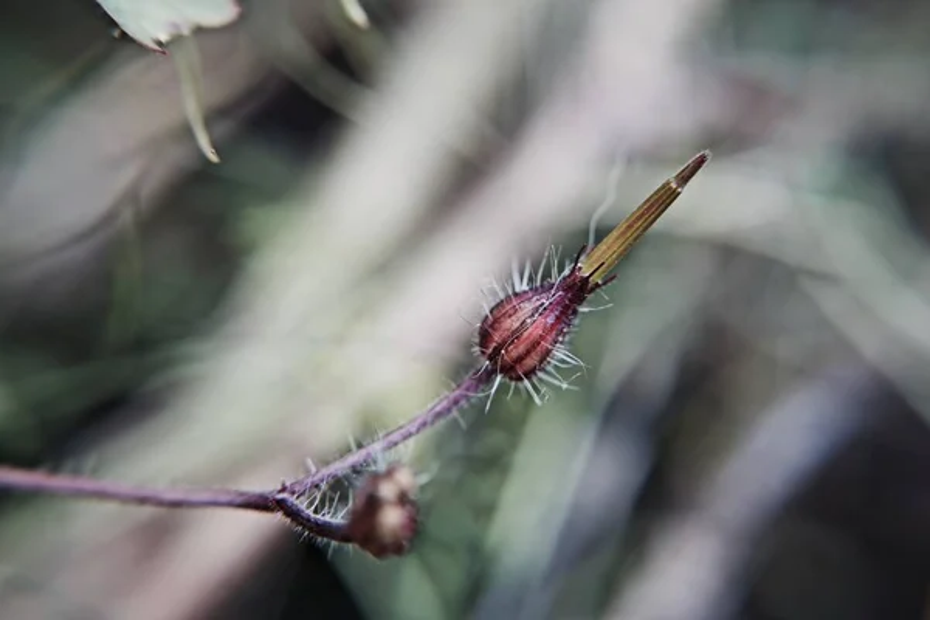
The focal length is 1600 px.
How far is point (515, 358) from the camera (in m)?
0.116
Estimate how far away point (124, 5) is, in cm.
12.0
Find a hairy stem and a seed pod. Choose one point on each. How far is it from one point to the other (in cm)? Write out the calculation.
Hairy stem: at (399, 433), depth ≈ 11.6 cm
Seed pod: at (564, 296), depth ≈ 11.5 cm
Offset across the image ≈ 1.6 cm
Depth offset = 11.6 − 11.5 = 0.1 cm
Total distance = √(offset across the image² + depth offset²) = √(1.6² + 0.1²) = 1.6 cm
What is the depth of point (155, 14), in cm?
12.3
